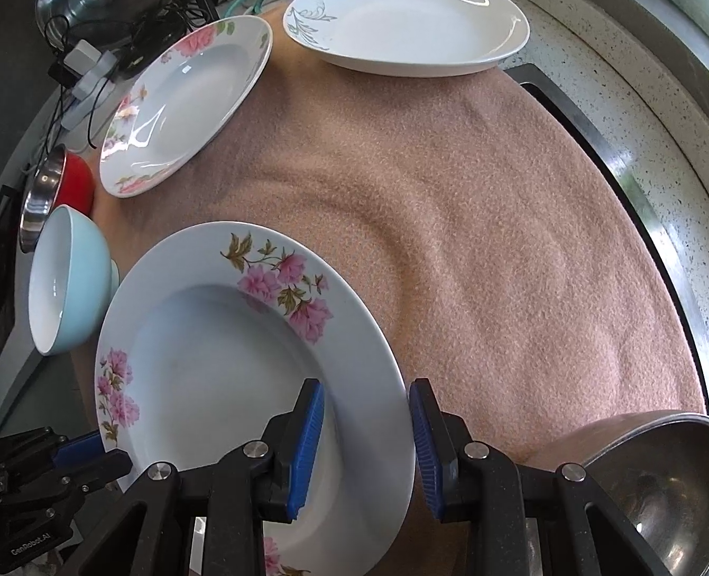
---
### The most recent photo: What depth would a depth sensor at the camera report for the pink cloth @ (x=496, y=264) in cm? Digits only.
15.0

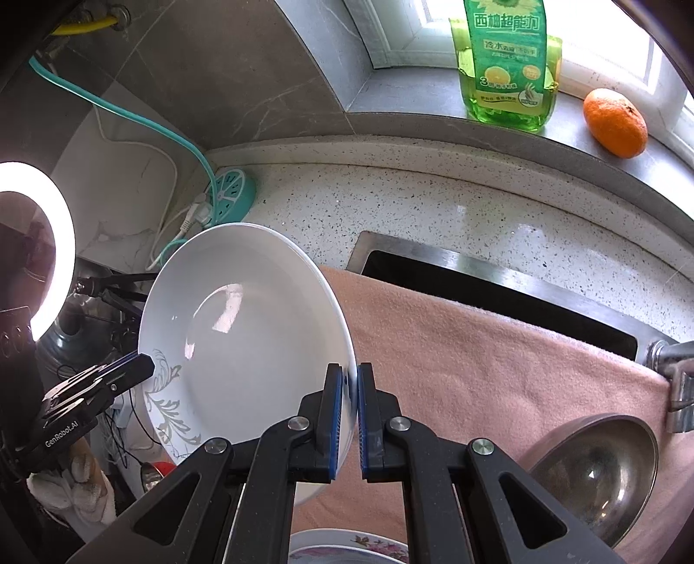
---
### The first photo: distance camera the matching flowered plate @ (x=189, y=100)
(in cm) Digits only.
22.1

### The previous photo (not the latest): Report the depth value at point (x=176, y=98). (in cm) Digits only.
22.6

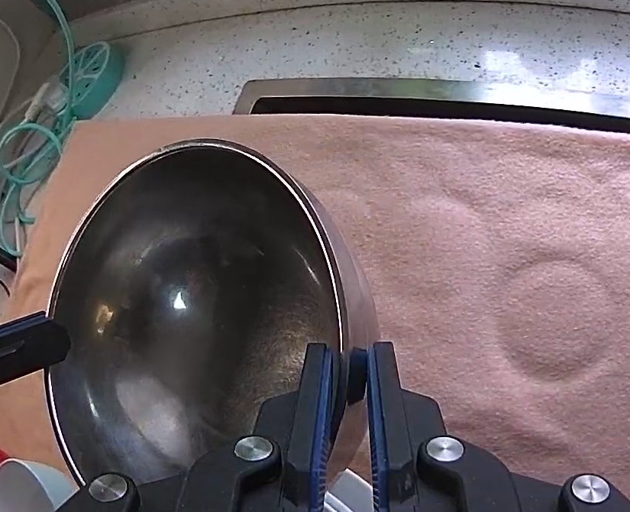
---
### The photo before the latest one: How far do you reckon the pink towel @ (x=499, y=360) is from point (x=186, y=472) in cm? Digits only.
21.9

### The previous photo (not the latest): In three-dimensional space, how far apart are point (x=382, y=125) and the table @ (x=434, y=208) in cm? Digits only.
11.4

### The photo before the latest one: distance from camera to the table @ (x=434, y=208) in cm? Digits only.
28.1

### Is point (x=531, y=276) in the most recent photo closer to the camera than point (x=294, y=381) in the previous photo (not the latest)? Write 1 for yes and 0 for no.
0

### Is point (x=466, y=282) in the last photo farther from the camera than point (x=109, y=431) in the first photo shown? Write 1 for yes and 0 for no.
1

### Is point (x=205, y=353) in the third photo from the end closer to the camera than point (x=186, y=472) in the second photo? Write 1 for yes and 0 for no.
0

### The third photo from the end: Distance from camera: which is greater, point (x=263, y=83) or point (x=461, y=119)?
point (x=263, y=83)

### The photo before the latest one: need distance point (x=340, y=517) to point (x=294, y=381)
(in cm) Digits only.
18.0

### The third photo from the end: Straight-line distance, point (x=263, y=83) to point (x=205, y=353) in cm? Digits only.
19.5

